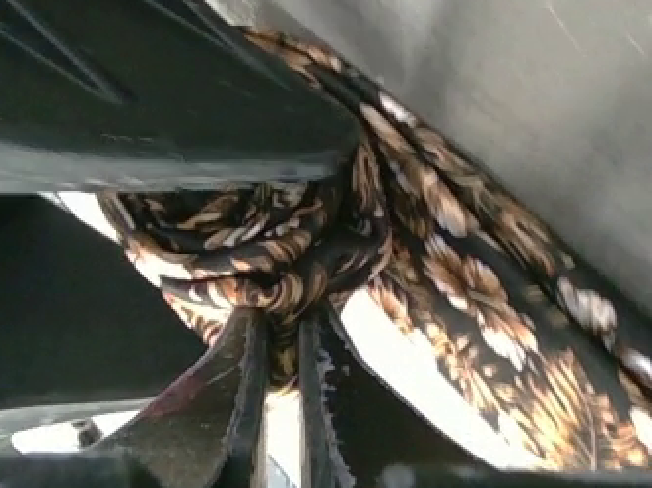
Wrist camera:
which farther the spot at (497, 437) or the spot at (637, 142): The spot at (497, 437)
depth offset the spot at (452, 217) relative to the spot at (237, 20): -31mm
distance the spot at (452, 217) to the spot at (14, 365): 102mm
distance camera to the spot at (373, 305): 179mm
